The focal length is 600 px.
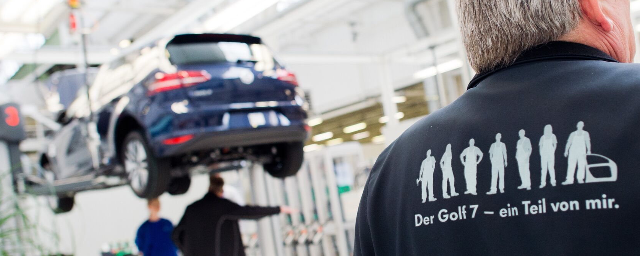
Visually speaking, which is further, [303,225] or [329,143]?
[329,143]

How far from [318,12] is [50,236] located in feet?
13.7

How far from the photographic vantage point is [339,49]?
64.7ft

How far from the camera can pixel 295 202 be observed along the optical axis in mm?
7804

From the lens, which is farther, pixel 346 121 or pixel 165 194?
pixel 346 121

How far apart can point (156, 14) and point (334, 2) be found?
35.8ft

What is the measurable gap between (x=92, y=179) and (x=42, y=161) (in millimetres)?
1948

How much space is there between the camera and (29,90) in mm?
13617

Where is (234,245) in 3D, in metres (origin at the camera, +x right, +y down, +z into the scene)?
(-0.83, 1.15, 5.92)

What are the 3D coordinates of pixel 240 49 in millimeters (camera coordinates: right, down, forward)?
(-646, -639, 4908)

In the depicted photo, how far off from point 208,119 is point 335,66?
14887 mm

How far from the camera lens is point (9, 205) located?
9.25ft

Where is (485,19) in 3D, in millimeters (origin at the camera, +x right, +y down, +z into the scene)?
(294, -193, 1067)

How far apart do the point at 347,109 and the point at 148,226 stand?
1071 cm

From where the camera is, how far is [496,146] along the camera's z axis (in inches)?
38.0

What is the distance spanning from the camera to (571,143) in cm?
87

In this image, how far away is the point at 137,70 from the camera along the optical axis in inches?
195

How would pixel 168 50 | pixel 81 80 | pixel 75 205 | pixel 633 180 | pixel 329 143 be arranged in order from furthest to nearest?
pixel 329 143, pixel 75 205, pixel 81 80, pixel 168 50, pixel 633 180

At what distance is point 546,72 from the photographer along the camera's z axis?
97cm

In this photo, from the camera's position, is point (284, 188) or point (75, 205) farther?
point (75, 205)

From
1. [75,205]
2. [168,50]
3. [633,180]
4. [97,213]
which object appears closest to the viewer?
[633,180]

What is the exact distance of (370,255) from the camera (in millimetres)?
1233

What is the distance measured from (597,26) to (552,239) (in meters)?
0.37
